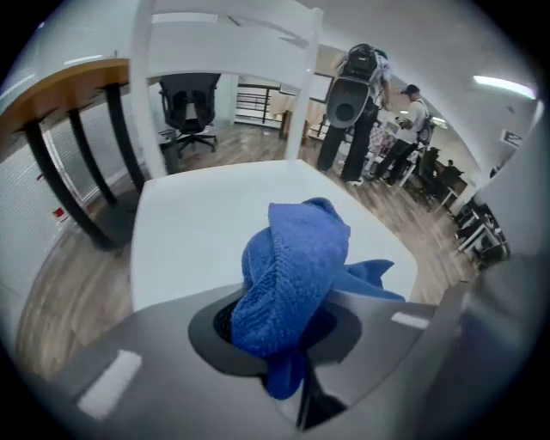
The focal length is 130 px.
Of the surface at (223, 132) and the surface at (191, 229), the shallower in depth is the surface at (191, 229).
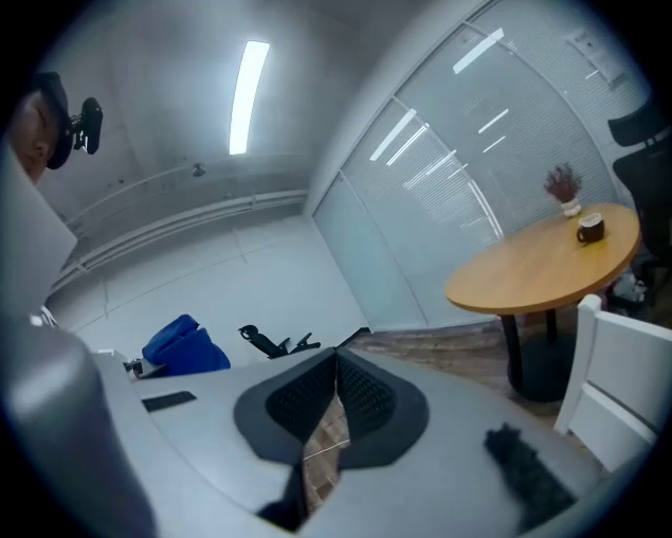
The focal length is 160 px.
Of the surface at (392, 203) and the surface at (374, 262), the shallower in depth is the surface at (392, 203).
